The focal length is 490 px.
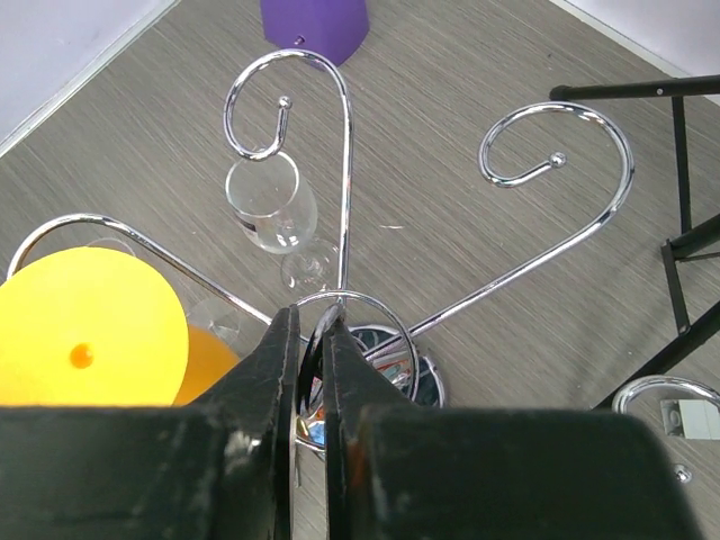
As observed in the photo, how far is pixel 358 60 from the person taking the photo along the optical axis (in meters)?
0.583

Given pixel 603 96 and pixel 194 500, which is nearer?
pixel 194 500

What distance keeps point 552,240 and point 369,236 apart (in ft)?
0.610

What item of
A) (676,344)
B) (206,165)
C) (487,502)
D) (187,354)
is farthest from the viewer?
(206,165)

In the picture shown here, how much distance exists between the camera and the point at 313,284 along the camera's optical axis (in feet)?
1.680

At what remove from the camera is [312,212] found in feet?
1.139

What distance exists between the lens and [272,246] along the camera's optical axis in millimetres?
351

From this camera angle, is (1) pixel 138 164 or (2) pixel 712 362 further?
(1) pixel 138 164

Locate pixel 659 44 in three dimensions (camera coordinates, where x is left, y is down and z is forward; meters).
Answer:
(-0.327, -0.248, 0.557)

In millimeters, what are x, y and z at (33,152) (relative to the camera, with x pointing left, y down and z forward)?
(416, -150, 583)

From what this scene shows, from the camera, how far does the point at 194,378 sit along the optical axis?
16.5 centimetres

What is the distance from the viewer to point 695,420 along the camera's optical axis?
427mm

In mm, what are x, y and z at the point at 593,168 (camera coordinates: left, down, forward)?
(-242, -106, 526)

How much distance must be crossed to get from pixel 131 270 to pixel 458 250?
0.391 meters

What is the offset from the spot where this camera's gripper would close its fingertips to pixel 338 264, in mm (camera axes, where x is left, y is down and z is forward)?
(9, -23, 362)

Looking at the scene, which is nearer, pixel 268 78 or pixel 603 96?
pixel 603 96

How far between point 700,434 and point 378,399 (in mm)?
453

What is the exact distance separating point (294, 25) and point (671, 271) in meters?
0.448

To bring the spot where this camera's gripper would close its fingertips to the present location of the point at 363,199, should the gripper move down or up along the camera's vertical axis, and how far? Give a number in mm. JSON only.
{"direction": "up", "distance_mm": 94}

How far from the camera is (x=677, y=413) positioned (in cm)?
43.5

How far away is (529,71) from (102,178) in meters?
0.514

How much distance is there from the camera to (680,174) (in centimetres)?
44.0

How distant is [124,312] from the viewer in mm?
163

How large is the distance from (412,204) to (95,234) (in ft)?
1.208

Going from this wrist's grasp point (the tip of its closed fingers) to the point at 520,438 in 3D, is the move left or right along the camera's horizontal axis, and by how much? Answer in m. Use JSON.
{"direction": "right", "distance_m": 0.026}

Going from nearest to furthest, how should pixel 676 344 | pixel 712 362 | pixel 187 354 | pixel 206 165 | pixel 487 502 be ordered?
pixel 487 502, pixel 187 354, pixel 676 344, pixel 712 362, pixel 206 165

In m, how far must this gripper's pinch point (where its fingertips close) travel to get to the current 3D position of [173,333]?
0.051
